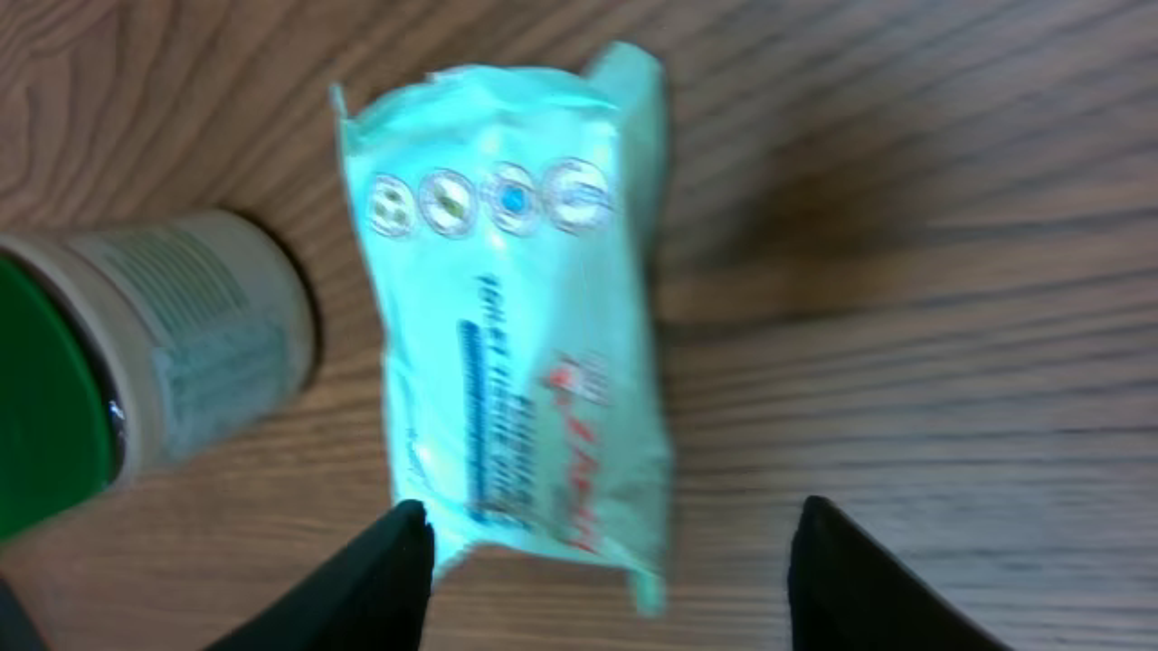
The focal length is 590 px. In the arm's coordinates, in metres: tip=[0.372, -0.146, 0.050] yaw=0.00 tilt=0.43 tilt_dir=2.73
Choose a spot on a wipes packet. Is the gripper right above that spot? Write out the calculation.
Wipes packet: at (503, 161)
Spot straight below the gripper: (638, 443)
Error right in the picture ~ -0.029 m
Error up in the picture ~ 0.058 m
Picture right, in the arm's axes = (cos(yaw), sin(yaw)) = (cos(0.00), sin(0.00)) = (1.000, 0.000)
Picture up, in the arm's axes = (-sin(yaw), cos(yaw)) = (0.000, 1.000)
Move = error right * picture right + error up * picture up = -0.029 * (1.000, 0.000) + 0.058 * (0.000, 1.000) = (-0.029, 0.058) m
New position = tip + move = (0.372, -0.146) + (-0.029, 0.058) = (0.343, -0.088) m
Length of the move = sqrt((-0.029)**2 + 0.058**2) = 0.065 m
Lined up (within 0.02 m)? 0.065 >= 0.02, so no
